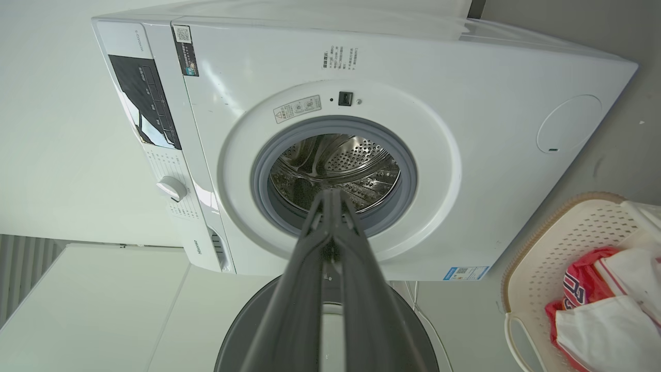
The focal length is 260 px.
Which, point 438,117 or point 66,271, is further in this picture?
point 66,271

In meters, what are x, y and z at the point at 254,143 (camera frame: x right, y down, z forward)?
(-0.133, -0.072, 0.461)

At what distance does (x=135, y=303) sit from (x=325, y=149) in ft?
4.32

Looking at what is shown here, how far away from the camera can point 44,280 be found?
4.523 ft

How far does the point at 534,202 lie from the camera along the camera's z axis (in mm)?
545

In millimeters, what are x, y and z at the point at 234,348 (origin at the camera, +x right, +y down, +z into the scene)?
(-198, 353, 535)

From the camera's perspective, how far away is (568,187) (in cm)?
51.0

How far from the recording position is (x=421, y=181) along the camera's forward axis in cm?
51.8

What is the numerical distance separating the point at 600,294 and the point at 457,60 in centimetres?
42.8

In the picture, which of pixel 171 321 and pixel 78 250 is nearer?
pixel 171 321

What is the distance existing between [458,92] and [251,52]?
1.020 ft

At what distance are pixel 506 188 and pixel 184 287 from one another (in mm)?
1543

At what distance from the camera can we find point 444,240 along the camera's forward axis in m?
0.62

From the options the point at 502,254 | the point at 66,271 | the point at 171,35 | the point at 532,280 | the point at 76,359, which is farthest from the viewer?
the point at 66,271

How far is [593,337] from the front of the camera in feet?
1.20

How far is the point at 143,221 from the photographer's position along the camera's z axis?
4.655 ft

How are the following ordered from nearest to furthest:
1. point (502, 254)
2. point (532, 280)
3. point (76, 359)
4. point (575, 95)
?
point (575, 95), point (532, 280), point (502, 254), point (76, 359)

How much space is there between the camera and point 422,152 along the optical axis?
47.6 centimetres

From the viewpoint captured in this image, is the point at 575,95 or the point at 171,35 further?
the point at 575,95

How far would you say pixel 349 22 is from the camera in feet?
1.33

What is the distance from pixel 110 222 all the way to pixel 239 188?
141.5 cm

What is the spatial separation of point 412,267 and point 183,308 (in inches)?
47.69

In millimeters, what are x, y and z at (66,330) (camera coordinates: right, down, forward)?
(-1283, 729, 1179)
